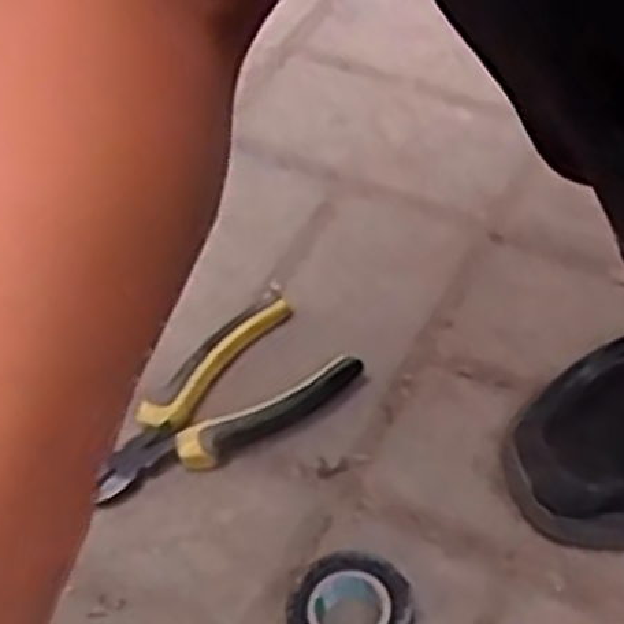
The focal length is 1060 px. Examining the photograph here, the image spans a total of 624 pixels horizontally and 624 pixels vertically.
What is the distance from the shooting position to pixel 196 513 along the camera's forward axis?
0.548 meters

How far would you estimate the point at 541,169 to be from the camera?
0.658m

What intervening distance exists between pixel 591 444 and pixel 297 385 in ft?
0.530

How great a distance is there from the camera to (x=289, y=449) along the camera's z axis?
565 mm

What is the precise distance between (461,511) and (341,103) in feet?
1.041

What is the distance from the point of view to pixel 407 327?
23.93 inches

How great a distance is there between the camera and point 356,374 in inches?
22.92

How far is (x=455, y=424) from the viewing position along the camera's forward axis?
567 millimetres

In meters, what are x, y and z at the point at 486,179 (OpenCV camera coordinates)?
(0.111, -0.082, 0.668)

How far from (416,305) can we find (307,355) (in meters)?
0.071

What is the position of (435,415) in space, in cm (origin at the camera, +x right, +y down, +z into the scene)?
(6.8, 5.7, 57.3)

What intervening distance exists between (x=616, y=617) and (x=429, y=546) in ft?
0.323

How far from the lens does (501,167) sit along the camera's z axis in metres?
0.669

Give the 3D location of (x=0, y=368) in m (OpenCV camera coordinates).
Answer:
(-0.066, 0.013, 0.239)

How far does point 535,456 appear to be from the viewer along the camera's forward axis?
496 mm

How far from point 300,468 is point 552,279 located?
0.187m

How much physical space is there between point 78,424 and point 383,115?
506 millimetres

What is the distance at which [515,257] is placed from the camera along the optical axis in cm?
63.1
